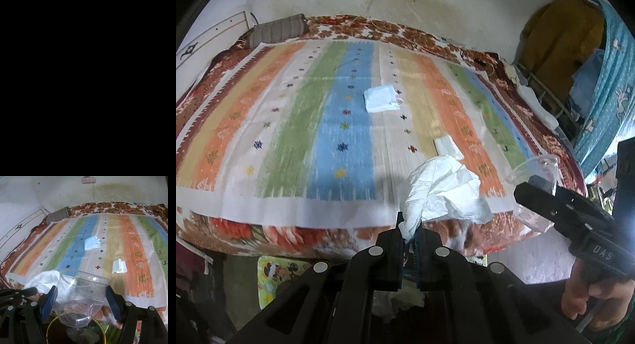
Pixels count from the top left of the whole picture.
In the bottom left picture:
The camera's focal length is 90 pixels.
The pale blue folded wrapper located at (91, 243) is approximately 92 millimetres in width.
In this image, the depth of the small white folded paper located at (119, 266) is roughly 311 millimetres.
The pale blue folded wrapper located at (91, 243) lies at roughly 464 millimetres from the camera.
